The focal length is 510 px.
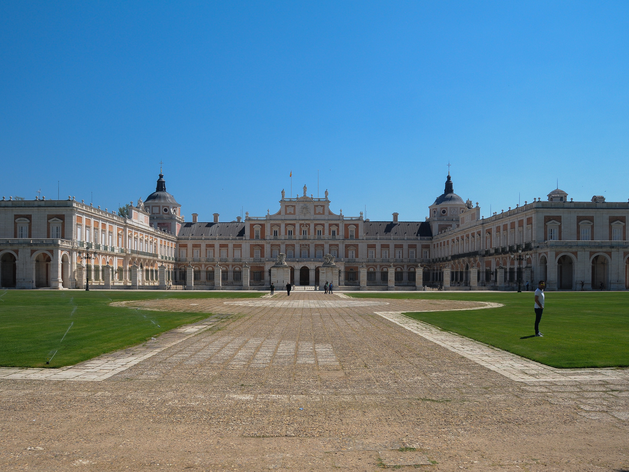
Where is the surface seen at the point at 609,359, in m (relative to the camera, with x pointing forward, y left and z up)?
(9.55, -5.59, -2.35)

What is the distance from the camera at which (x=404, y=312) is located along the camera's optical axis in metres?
22.2

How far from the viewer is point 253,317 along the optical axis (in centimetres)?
1971

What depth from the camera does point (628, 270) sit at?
52.7 meters

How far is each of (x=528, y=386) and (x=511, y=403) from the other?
108cm

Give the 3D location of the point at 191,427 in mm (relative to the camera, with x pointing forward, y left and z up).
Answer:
(5970, 1443, -2245)

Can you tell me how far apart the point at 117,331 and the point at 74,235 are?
43178mm

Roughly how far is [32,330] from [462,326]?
12.1 metres

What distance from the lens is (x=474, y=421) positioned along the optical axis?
244 inches

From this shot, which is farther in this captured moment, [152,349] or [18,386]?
[152,349]

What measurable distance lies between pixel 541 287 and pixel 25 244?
165 feet

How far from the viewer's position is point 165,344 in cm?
1215

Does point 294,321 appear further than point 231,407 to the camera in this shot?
Yes

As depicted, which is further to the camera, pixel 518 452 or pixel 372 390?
pixel 372 390

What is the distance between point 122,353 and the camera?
10825mm

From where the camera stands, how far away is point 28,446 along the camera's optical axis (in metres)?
5.39

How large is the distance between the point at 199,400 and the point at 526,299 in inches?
1142

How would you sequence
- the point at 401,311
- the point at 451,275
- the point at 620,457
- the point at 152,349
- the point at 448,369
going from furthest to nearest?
the point at 451,275, the point at 401,311, the point at 152,349, the point at 448,369, the point at 620,457

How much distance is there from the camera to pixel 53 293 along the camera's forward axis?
128 feet

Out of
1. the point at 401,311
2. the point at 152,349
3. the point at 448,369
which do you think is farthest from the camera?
the point at 401,311

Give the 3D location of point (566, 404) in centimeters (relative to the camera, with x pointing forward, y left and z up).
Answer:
(687, -343, -230)

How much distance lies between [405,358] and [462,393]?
2900mm

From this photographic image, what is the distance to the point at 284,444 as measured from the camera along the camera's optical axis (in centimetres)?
545
